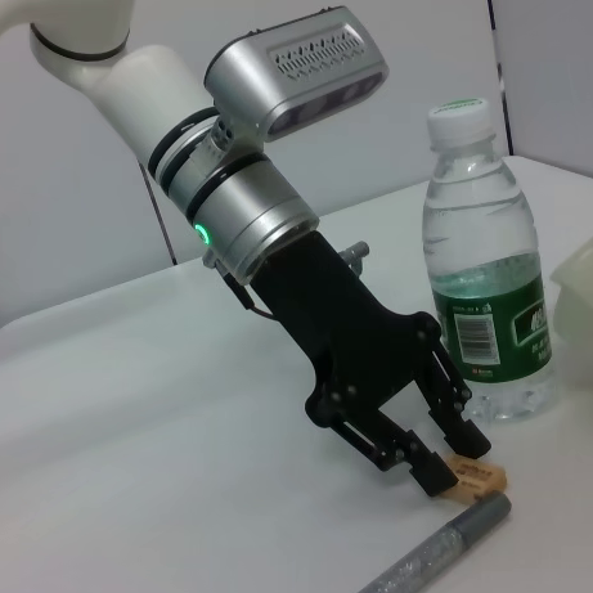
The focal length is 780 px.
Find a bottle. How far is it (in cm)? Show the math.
Location: (479, 223)
Endpoints: (457, 102), (509, 418)
Apparent size = sqrt((509 - 457)**2 + (418 - 102)**2) = 320 px
True size ~ 17.9 cm
Depth = focal length * true size / apparent size = 780 * 17.9 / 320 = 43.6 cm
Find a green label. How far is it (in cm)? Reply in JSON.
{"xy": [495, 336], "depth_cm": 42.0}
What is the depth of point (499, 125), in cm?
89.0
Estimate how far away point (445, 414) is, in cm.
40.0
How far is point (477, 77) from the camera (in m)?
0.867
